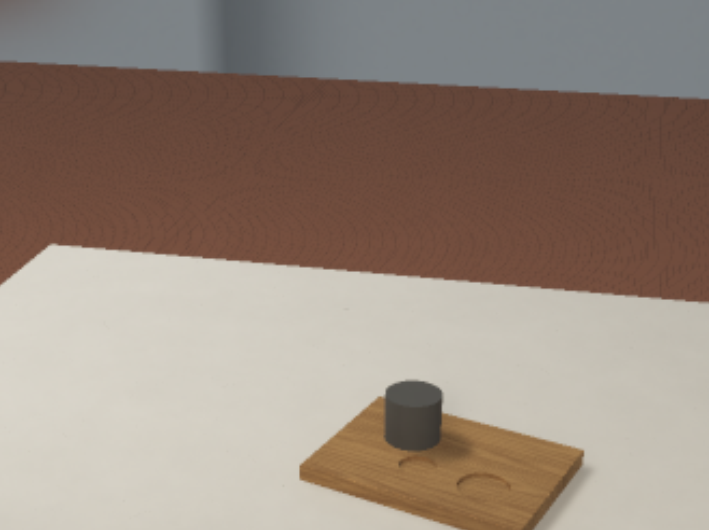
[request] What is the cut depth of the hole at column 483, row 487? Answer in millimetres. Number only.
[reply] 4
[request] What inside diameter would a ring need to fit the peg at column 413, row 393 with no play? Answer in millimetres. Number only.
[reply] 50
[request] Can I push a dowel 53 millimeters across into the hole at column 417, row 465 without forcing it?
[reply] No.
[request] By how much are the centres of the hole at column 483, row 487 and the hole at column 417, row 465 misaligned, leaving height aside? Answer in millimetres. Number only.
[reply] 63
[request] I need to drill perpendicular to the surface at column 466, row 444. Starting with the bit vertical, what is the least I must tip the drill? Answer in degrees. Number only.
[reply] 0
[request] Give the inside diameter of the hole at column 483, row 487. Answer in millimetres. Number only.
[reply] 45
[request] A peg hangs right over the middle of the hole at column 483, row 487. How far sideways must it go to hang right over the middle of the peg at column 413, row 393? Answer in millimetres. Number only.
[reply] 99
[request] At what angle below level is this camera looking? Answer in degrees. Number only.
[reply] 22
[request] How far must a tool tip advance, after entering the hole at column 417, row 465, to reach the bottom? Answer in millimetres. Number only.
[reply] 4
